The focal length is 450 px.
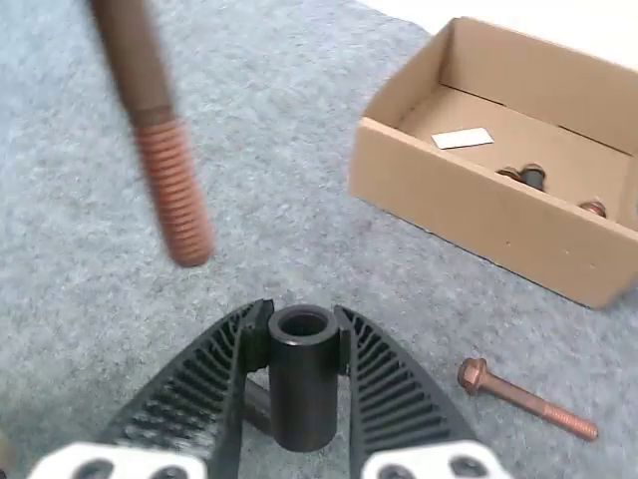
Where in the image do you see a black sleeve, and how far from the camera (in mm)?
(301,374), 120 mm

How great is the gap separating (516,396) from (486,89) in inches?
11.37

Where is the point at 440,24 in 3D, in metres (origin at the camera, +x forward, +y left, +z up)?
(0.493, -0.122, 0.236)

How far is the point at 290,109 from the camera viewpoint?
0.400 metres

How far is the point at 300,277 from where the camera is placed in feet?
0.955

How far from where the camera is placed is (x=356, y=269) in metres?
0.298

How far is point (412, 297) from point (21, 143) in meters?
0.318

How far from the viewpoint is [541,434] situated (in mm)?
243

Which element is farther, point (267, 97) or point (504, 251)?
point (267, 97)

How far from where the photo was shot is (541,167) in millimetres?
346

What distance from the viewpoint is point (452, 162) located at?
271 mm

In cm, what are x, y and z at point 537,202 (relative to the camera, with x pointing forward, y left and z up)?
(25.7, -11.9, 2.2)

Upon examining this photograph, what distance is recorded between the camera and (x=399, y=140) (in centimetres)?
28.1

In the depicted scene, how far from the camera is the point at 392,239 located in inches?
12.48

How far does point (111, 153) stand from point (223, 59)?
0.158 m

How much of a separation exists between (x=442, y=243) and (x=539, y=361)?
9.7 cm

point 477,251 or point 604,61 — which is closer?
point 477,251

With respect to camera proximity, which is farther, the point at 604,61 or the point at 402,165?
the point at 604,61
